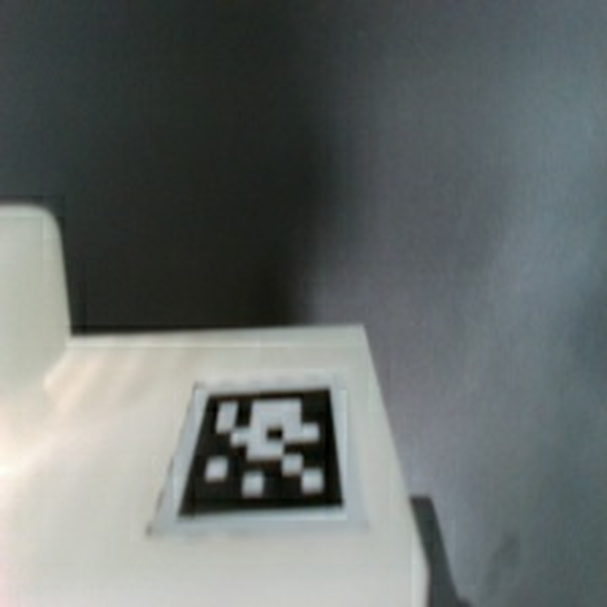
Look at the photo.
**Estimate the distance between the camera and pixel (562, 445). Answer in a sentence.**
Its depth is about 11.6 cm.

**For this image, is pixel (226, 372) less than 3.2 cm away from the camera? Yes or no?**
No

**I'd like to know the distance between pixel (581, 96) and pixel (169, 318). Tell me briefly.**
Somewhere around 10.2 cm.

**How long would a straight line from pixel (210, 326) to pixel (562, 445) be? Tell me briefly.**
Somewhere around 9.5 cm.

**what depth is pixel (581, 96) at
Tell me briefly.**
About 10.0 cm from the camera.

